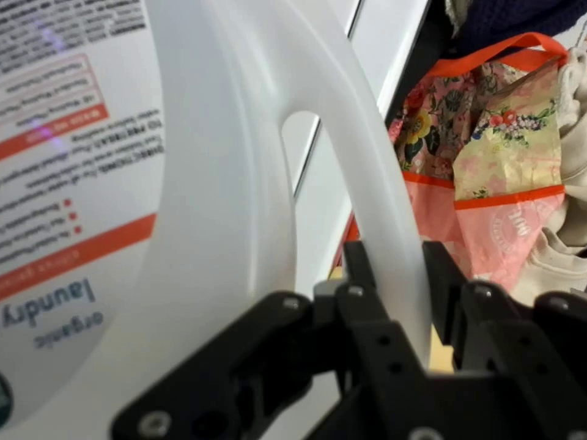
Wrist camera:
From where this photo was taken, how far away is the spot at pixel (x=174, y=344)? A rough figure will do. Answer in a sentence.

The spot at pixel (x=174, y=344) appears at a camera distance of 16cm.

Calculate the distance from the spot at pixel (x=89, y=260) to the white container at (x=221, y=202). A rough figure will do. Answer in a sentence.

The segment joining the spot at pixel (x=89, y=260) and the white container at (x=221, y=202) has a length of 5cm.

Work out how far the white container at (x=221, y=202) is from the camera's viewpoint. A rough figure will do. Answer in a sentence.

Measured from the camera, the white container at (x=221, y=202) is 16cm away.

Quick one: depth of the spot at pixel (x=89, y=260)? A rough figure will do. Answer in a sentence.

The range from the camera to the spot at pixel (x=89, y=260) is 16cm.

